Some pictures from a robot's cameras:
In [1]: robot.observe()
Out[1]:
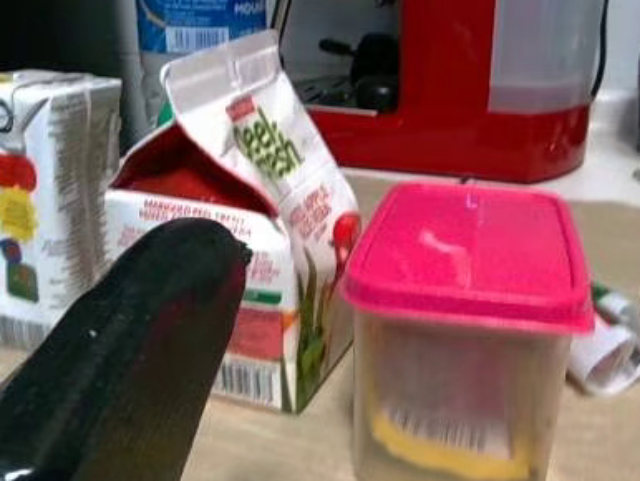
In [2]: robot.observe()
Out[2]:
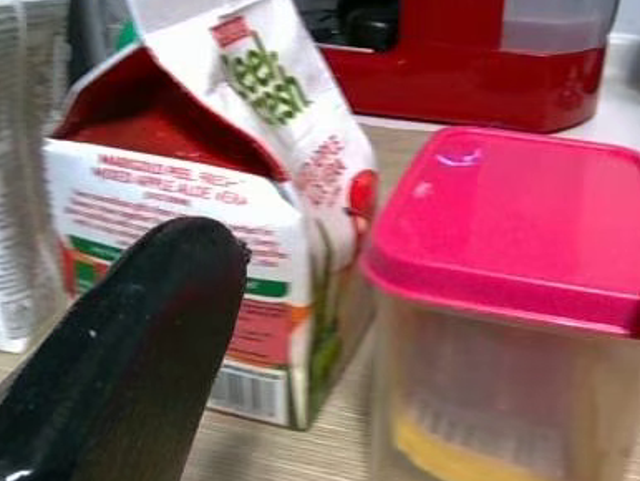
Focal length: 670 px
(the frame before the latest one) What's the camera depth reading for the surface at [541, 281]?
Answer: Around 6.3 inches.
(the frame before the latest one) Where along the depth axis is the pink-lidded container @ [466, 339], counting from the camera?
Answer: Around 6.2 inches.
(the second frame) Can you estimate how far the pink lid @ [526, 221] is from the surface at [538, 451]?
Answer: Around 1.7 inches.
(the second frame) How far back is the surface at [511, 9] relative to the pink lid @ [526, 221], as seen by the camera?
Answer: Around 9.6 inches.
